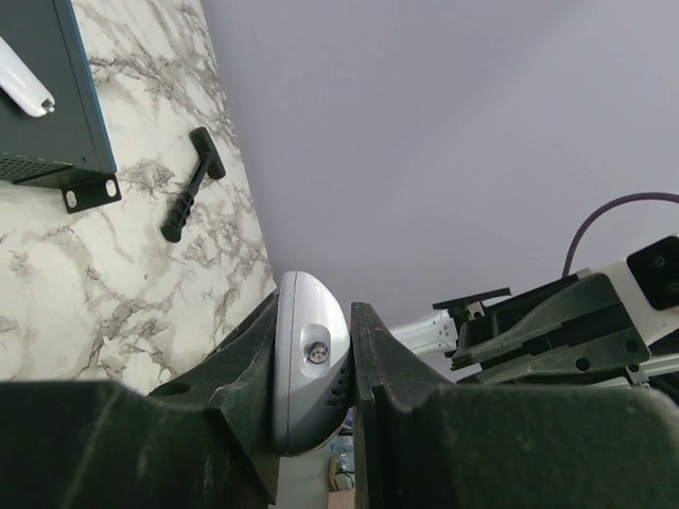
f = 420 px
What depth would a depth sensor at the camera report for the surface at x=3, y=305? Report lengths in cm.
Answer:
23.5 centimeters
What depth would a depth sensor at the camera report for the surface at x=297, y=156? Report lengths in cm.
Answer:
79.3 centimeters
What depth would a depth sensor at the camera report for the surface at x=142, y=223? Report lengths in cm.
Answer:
39.5 centimeters
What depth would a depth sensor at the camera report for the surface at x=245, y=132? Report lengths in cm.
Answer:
79.1 centimeters
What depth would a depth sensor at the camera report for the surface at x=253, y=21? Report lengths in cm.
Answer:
76.3 centimeters
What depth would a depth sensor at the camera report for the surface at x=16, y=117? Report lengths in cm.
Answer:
21.9 centimeters
